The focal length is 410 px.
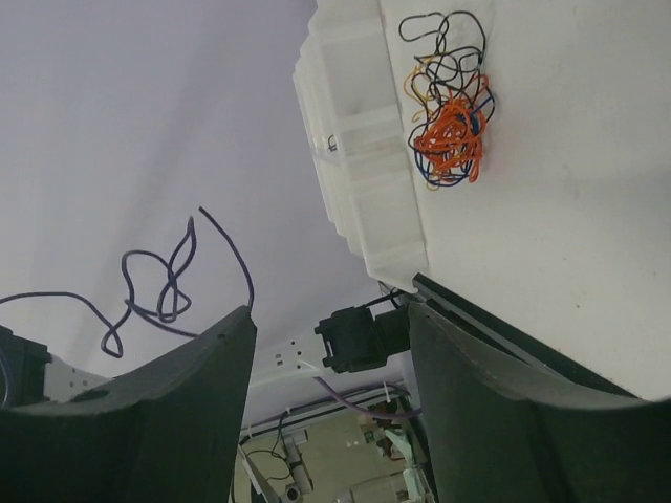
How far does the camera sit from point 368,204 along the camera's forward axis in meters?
0.47

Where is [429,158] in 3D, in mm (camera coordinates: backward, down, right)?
(-284, -67, 66)

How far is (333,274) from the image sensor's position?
90.4cm

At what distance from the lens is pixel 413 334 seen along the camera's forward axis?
0.14 metres

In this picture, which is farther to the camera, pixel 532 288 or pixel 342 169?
pixel 342 169

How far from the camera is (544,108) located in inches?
8.78

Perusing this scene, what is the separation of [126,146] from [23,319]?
0.40 m

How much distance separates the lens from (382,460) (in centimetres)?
85.9

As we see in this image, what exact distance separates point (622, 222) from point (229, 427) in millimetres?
196

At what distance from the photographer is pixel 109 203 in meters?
0.81

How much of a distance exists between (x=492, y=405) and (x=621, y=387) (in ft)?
0.69

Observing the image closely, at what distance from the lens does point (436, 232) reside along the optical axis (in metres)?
0.45

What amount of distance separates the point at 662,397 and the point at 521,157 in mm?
247

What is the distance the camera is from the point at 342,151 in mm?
451

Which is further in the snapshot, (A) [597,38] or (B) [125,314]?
(B) [125,314]

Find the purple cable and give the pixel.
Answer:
[171,279]

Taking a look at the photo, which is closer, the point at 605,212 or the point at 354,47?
the point at 605,212

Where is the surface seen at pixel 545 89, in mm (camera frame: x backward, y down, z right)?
(-218, -89, 115)
